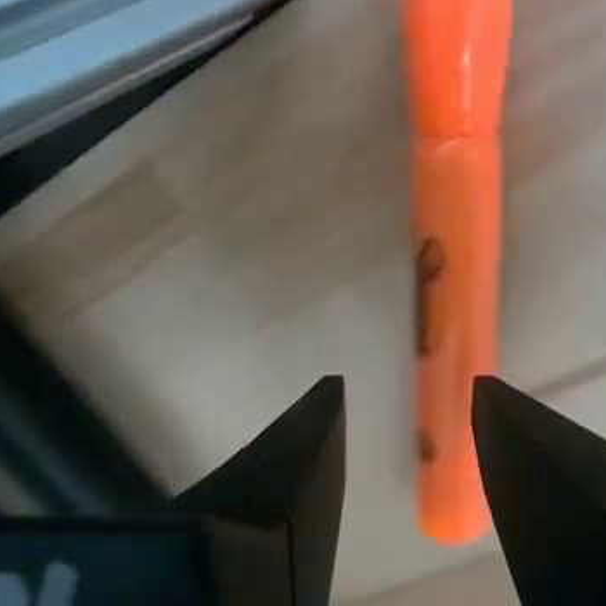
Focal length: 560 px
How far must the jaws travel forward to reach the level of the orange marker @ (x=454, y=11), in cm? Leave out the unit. 1.0
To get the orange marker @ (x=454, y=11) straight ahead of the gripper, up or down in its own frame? up
